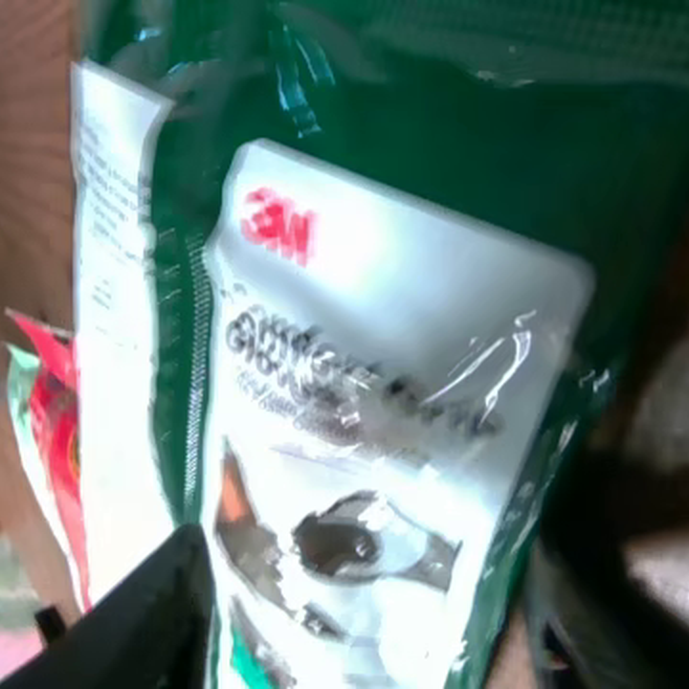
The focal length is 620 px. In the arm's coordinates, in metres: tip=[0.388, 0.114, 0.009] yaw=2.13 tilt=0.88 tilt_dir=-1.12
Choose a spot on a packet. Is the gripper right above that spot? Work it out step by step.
Packet: at (422, 161)
Going straight down, the gripper lands at: (369, 558)
Error right in the picture ≈ 0.006 m
Error up in the picture ≈ 0.060 m
Picture right, in the arm's axes = (cos(yaw), sin(yaw)) = (cos(2.13), sin(2.13)) = (-0.531, 0.848)
Picture up, in the arm's axes = (-sin(yaw), cos(yaw)) = (-0.848, -0.531)
Move = error right × picture right + error up × picture up = 0.006 × (-0.531, 0.848) + 0.060 × (-0.848, -0.531) = (-0.054, -0.027) m
Goal = tip + move = (0.388, 0.114) + (-0.054, -0.027) = (0.334, 0.087) m
Length of the move = √((-0.054)² + (-0.027)²) = 0.060 m
Lined up (within 0.02 m)? 0.060 ≥ 0.02, so no
